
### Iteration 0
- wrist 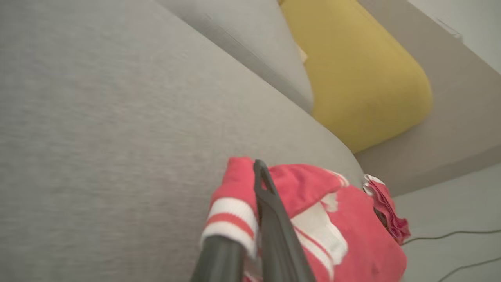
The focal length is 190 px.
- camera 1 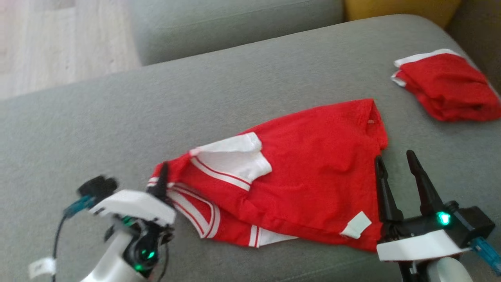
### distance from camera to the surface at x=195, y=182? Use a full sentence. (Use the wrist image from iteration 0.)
The surface at x=195, y=182 is at a depth of 15.0 cm.


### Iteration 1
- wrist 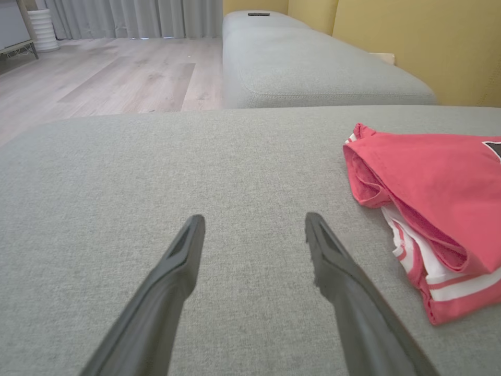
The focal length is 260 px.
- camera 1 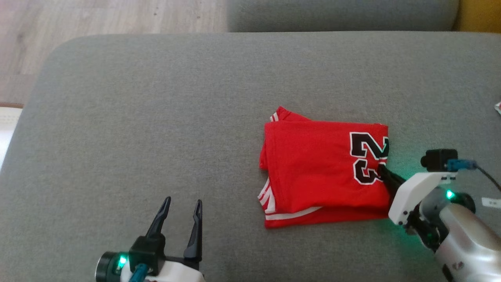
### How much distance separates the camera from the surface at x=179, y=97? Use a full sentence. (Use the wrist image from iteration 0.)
Looking through the camera, the surface at x=179, y=97 is about 17.9 cm away.

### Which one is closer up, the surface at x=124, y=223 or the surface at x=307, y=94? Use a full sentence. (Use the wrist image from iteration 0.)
Of the two, the surface at x=124, y=223 and the surface at x=307, y=94, the one nearest the camera is the surface at x=124, y=223.

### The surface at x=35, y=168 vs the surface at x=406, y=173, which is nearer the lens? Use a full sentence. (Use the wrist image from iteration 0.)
Comparing how far the surface at x=35, y=168 and the surface at x=406, y=173 are from the camera, the nearer is the surface at x=35, y=168.

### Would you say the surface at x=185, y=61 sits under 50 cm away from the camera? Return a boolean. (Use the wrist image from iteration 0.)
True

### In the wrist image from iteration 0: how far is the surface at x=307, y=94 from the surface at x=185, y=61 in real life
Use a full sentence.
The distance from the surface at x=185, y=61 to the surface at x=307, y=94 is 56.3 cm.

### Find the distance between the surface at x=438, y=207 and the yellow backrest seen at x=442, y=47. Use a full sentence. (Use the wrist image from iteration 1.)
The distance from the surface at x=438, y=207 to the yellow backrest seen at x=442, y=47 is 78.3 cm.

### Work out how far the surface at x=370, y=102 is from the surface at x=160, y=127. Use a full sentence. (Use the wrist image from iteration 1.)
The surface at x=160, y=127 lies at a distance from the surface at x=370, y=102 of about 53.7 cm.

